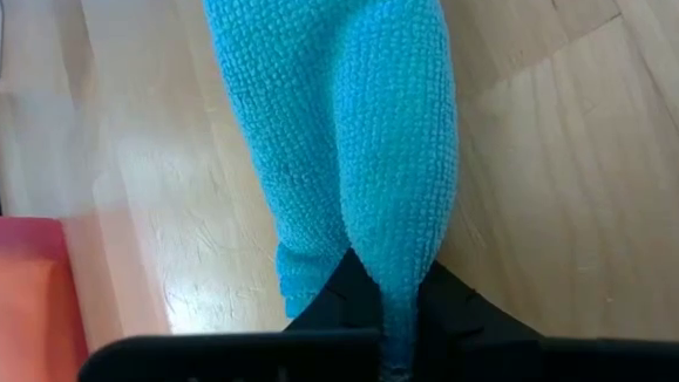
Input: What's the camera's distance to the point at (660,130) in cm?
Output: 7.5
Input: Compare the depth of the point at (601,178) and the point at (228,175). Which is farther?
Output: point at (228,175)
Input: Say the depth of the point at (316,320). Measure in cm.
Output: 6.4
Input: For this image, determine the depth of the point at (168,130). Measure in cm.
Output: 18.3
